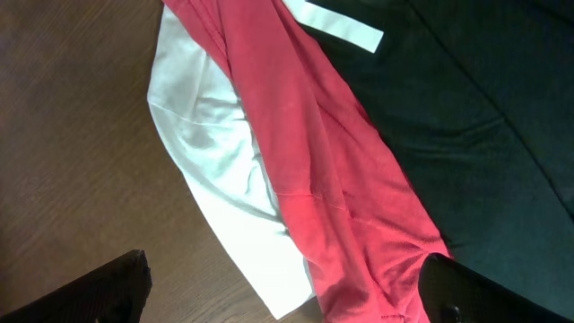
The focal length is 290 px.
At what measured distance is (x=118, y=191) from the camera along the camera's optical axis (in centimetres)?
26.1

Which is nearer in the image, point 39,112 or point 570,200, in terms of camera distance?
point 570,200

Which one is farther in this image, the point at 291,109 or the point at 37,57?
the point at 37,57

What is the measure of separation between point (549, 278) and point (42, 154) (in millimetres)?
433

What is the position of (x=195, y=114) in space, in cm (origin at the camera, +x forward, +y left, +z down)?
(23.4, 7.1, -3.7)

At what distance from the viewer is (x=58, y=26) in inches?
9.56

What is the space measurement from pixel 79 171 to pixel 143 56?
122 millimetres

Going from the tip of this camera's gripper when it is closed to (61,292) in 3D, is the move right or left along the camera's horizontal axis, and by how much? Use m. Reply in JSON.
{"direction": "left", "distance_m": 0.050}

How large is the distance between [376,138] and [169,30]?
180mm

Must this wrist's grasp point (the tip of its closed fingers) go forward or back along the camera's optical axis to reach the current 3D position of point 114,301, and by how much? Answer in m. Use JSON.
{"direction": "back", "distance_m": 0.019}

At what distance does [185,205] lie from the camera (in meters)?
0.255

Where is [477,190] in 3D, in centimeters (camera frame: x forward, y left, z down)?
(20.7, -13.8, 2.2)

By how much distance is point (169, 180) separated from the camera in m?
0.253

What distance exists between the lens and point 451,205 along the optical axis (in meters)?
0.212

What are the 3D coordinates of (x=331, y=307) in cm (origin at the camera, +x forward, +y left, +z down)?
(23.9, -3.9, 12.1)

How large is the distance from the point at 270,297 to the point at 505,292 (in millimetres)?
222

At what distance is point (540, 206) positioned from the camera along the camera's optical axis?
0.202 m

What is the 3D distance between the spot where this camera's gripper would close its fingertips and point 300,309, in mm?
190

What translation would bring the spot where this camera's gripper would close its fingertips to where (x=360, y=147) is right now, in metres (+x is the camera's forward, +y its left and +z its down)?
(0.126, -0.057, -0.044)

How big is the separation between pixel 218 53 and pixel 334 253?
0.180 m

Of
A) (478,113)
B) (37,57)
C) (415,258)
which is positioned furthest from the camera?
(37,57)

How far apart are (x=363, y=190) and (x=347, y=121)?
5.4 centimetres

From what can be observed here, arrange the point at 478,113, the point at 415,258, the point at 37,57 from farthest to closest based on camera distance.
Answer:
the point at 37,57 → the point at 415,258 → the point at 478,113

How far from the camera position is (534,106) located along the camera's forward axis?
0.191m

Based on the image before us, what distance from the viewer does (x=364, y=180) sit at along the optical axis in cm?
22.2

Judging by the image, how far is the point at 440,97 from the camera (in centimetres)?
20.2

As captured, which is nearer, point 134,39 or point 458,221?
point 458,221
